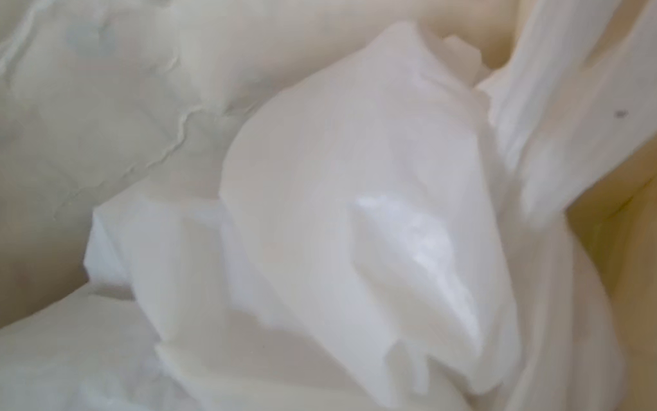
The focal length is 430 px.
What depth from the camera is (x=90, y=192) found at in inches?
7.82

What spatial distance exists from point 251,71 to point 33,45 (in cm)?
6.3

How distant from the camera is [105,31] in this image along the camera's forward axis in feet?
0.536

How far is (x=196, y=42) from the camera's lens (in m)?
0.169

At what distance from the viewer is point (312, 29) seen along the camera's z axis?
0.153m

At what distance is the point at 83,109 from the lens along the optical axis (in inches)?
7.07

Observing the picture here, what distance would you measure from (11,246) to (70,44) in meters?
0.078

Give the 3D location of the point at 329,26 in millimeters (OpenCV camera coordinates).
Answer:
(2, -56, 150)

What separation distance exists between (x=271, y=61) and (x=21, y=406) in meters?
0.119

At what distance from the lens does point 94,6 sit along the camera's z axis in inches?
6.19

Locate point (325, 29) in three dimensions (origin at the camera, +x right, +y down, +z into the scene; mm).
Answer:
(1, -56, 152)

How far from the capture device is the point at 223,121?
0.650 feet

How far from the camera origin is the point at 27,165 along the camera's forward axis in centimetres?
18.2

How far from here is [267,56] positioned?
0.550ft

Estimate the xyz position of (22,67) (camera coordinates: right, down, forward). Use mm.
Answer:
(-93, -40, 163)
